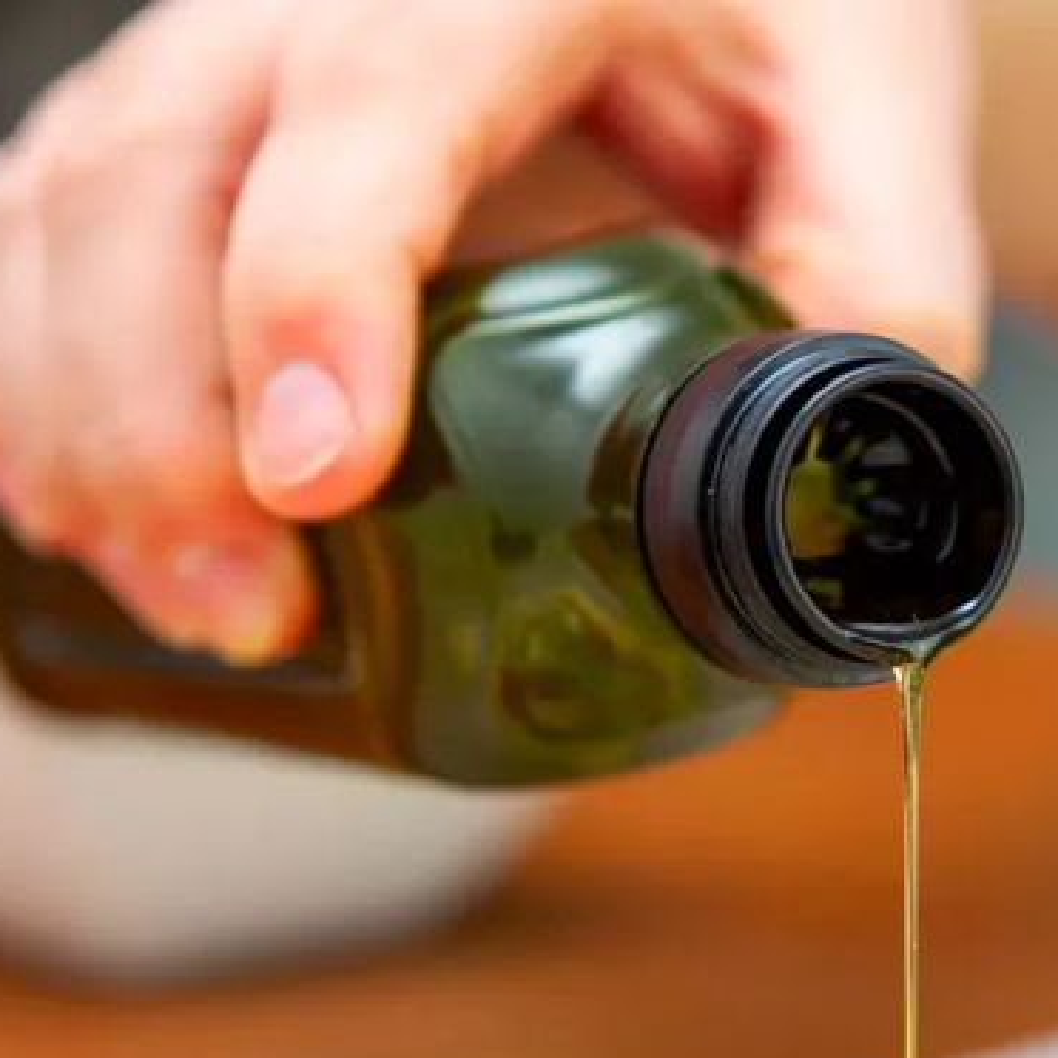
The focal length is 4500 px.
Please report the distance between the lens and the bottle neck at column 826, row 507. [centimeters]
46.6 cm

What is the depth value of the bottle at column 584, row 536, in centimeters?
47.3 cm

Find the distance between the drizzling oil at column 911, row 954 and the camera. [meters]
0.462 m

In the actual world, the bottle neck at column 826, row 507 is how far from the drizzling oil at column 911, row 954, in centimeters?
4.7 cm

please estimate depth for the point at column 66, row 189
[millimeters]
528 mm

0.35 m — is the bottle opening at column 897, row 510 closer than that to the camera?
no

